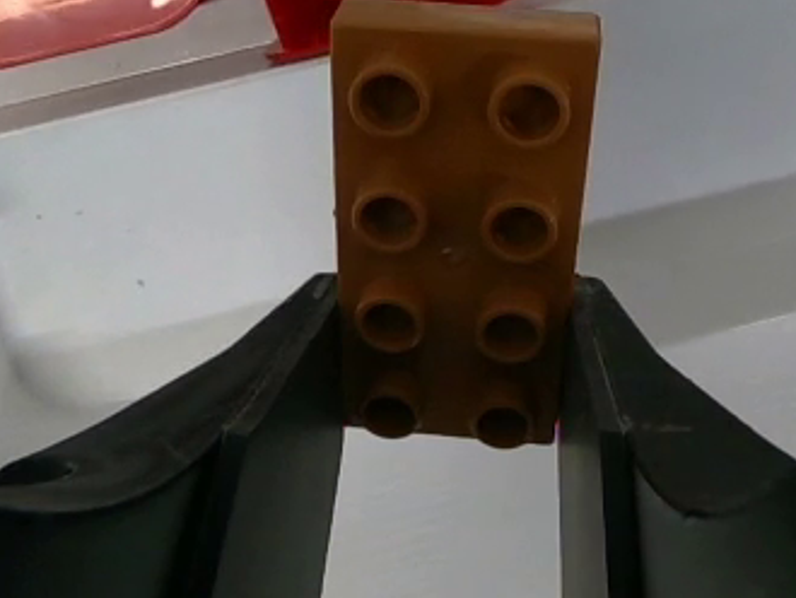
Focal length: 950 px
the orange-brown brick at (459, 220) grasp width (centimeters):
3.1
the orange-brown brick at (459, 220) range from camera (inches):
4.8
